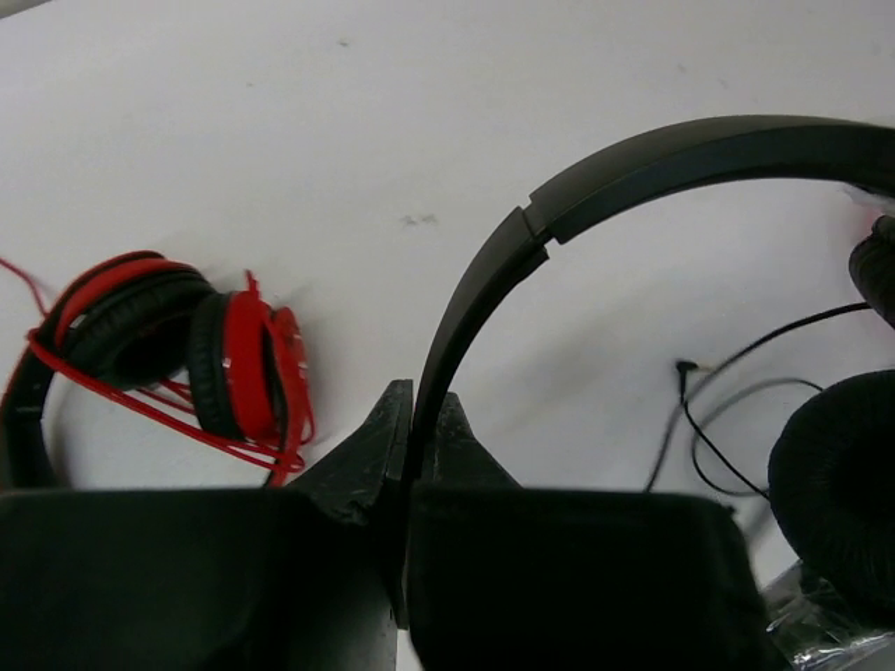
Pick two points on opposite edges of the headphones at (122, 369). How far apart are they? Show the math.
Real size: about 16.6 cm
Endpoints: (14, 371), (305, 367)
Size in the image = sqrt((305 - 14)^2 + (371 - 367)^2) = 291 px
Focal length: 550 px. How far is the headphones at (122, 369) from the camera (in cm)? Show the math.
Depth = focal length * real size / size in the image = 550 * 16.6 / 291 = 31.4 cm
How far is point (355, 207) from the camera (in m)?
0.398
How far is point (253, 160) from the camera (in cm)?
40.3
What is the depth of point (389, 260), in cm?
38.9
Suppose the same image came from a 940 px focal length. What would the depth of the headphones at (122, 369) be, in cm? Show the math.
Depth = focal length * real size / size in the image = 940 * 16.6 / 291 = 53.6 cm
